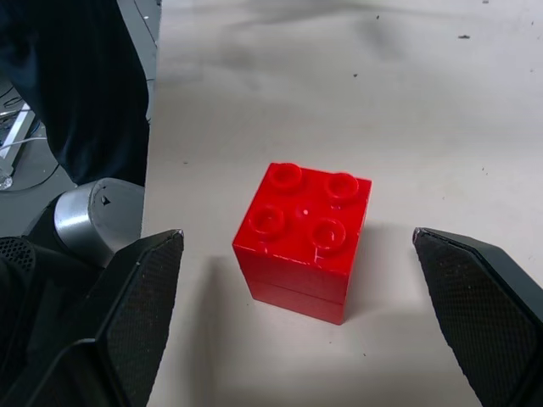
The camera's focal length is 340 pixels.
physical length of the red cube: 4.3 centimetres
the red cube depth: 8.3 centimetres
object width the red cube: 2.9 centimetres
